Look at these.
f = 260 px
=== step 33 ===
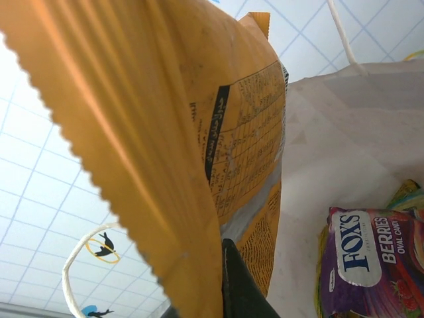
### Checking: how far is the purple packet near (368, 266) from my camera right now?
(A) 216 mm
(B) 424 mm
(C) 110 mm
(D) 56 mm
(A)

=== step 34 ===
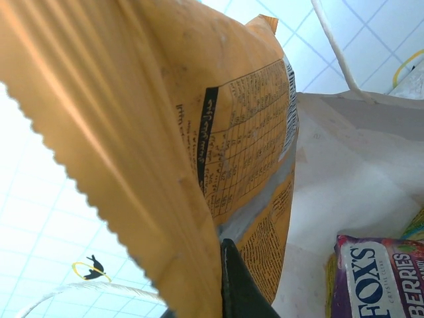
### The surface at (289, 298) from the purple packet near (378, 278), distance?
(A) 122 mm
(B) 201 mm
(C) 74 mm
(C)

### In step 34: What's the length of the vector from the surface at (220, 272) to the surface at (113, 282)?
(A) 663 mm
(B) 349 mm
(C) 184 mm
(A)

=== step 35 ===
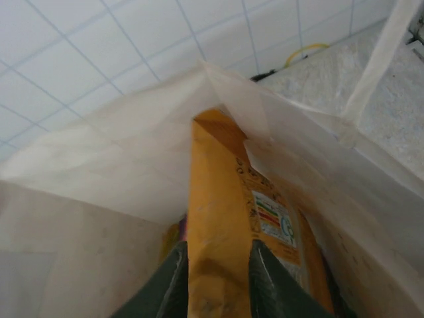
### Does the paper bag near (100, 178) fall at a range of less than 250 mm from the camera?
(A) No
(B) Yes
(B)

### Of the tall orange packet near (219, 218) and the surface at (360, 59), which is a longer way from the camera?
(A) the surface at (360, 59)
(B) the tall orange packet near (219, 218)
(A)

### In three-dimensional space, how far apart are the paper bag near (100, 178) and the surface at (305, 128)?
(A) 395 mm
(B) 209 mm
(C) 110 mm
(C)

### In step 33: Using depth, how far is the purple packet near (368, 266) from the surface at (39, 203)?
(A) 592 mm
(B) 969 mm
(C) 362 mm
(A)

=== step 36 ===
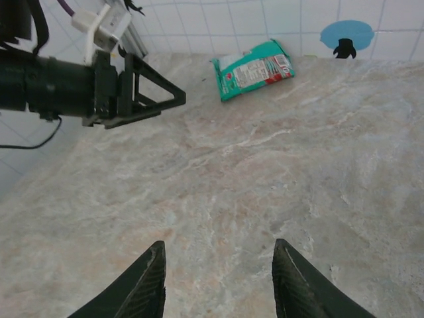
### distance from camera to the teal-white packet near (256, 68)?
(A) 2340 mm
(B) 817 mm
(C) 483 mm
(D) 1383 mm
(C)

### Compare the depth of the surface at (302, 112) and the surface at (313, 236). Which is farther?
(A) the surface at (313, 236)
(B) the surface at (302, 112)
(B)

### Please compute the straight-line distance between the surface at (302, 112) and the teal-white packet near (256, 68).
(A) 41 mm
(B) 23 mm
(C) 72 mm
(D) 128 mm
(D)

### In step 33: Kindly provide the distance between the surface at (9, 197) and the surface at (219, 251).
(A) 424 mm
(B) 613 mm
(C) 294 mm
(B)

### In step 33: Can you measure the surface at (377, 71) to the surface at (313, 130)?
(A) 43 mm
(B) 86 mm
(B)

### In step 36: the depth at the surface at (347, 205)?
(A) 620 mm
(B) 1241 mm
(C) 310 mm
(C)

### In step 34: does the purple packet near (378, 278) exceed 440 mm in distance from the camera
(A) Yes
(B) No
(B)

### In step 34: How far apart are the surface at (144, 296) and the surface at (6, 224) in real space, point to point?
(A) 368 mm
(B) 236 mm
(A)

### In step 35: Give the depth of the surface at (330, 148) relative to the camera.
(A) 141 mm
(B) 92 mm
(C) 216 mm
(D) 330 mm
(B)

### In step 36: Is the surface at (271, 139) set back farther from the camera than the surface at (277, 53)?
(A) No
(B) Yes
(A)

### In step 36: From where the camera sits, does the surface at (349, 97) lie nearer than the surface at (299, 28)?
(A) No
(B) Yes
(B)

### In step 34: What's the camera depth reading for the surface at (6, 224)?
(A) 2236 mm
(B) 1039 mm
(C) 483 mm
(C)

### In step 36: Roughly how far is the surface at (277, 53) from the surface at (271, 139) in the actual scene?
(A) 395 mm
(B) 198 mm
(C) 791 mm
(B)

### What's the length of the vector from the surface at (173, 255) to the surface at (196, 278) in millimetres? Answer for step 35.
20 mm

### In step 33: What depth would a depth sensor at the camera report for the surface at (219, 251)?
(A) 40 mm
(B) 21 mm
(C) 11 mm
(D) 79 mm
(D)

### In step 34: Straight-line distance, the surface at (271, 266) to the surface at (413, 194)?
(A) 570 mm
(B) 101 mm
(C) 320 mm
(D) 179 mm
(D)

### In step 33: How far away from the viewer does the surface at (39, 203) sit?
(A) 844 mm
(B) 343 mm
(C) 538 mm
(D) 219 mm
(C)

